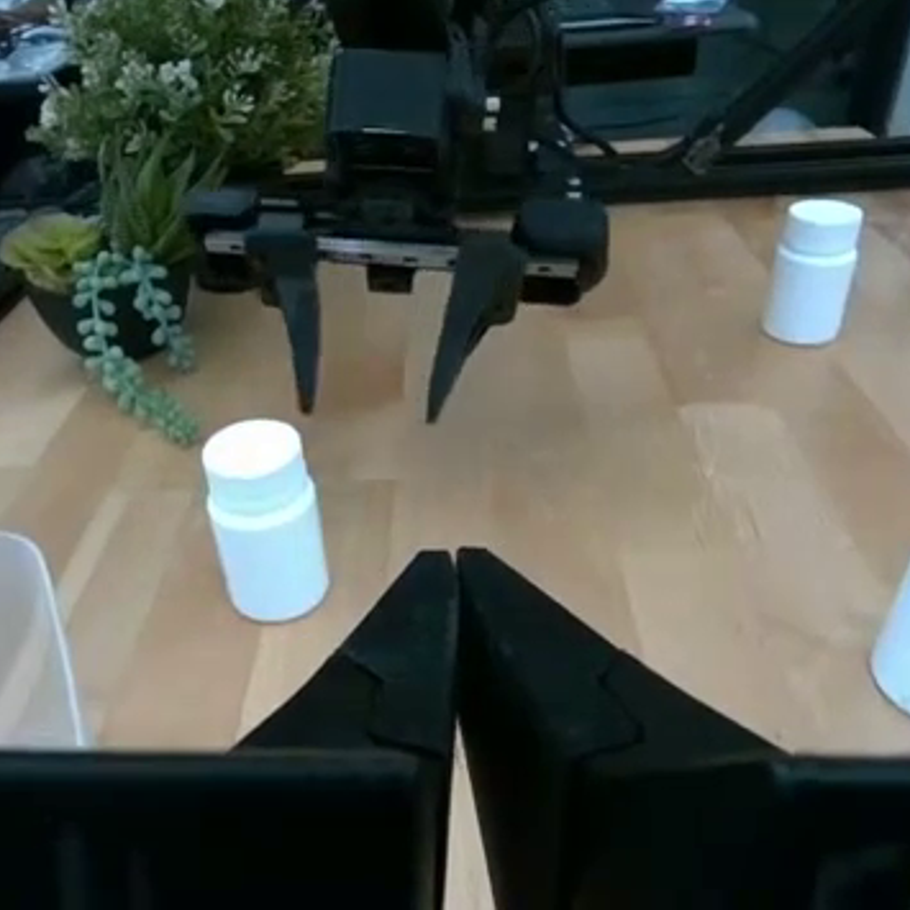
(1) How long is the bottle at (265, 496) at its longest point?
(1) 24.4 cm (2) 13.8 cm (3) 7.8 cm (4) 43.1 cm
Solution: 3
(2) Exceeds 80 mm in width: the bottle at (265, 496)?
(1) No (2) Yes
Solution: 1
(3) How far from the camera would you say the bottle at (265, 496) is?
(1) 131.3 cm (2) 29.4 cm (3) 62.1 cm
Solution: 2
